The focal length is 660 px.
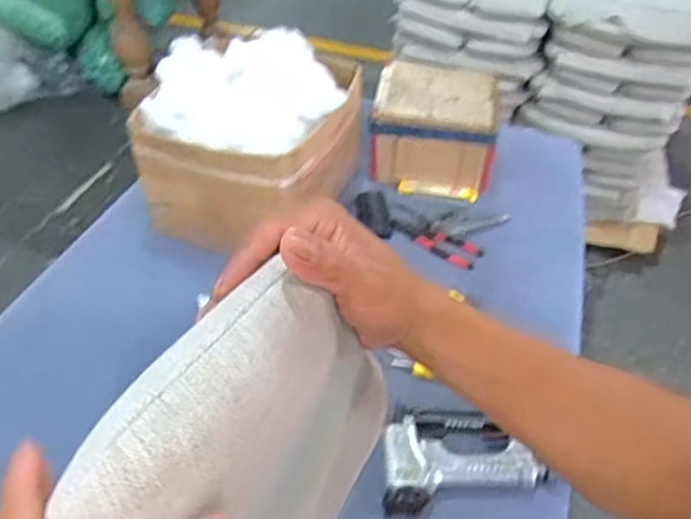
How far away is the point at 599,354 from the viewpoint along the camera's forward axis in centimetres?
186.1

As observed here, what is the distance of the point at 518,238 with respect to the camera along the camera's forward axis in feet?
3.495

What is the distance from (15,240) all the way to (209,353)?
2.268 meters

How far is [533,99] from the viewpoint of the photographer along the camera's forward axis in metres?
1.944

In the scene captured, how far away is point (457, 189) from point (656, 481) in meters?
0.827

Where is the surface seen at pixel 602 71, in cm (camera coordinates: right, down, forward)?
(73.6, -53.7, 182.7)

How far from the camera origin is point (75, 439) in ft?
2.923

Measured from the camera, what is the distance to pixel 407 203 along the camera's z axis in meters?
1.120

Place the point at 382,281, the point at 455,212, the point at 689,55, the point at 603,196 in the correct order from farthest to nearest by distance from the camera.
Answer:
the point at 603,196
the point at 689,55
the point at 455,212
the point at 382,281

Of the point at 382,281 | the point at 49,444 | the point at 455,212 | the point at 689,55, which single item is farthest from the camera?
the point at 689,55

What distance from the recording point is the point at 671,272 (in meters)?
2.068

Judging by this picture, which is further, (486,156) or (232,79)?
(486,156)

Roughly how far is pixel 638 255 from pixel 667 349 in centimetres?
39.7

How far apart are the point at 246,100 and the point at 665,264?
167.4 centimetres

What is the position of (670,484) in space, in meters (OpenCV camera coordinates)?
(0.187, 0.129, 0.359)

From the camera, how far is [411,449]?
72.5 centimetres

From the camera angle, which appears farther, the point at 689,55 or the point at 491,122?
the point at 689,55

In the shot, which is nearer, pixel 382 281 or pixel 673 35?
pixel 382 281

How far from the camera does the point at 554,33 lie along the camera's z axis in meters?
1.806

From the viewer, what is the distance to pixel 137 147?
0.938 m

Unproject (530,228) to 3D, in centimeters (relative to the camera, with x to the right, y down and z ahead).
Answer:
(31.7, -5.3, 109.5)

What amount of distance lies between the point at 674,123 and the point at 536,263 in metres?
1.078

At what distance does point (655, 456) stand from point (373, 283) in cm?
19.6
